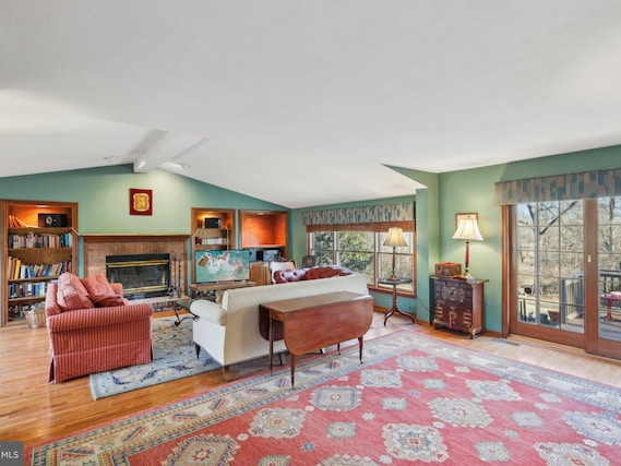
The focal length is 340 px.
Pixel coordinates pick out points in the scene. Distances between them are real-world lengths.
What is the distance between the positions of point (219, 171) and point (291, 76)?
13.4 feet

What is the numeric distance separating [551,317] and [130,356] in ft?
15.1

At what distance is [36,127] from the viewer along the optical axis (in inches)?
104

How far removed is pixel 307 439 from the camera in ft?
7.06

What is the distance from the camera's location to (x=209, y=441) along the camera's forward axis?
83.3 inches

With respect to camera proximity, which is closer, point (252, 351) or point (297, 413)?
point (297, 413)

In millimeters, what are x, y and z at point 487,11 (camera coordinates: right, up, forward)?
(674, 848, 1332)

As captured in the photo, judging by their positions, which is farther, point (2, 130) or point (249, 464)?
point (2, 130)

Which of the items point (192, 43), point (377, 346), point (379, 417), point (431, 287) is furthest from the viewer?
point (431, 287)

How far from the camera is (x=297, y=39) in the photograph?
1.47 meters

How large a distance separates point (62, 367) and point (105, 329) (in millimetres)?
441

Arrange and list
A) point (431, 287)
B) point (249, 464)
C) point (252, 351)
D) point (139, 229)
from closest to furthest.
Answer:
point (249, 464)
point (252, 351)
point (431, 287)
point (139, 229)

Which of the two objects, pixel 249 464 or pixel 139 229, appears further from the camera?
pixel 139 229

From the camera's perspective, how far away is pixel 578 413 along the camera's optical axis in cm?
252

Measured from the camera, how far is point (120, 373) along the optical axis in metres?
3.13

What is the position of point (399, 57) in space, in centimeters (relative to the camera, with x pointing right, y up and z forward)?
(43, 85, 167)

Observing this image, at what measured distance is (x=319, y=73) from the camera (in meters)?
1.83

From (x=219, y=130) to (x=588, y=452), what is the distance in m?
3.37

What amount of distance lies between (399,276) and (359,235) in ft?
3.83

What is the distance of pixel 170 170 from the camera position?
243 inches

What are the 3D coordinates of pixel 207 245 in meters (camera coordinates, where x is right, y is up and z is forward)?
(-2.09, -0.24, 6.80)

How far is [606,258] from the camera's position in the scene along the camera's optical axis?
11.8 feet

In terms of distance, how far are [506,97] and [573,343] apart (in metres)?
3.08
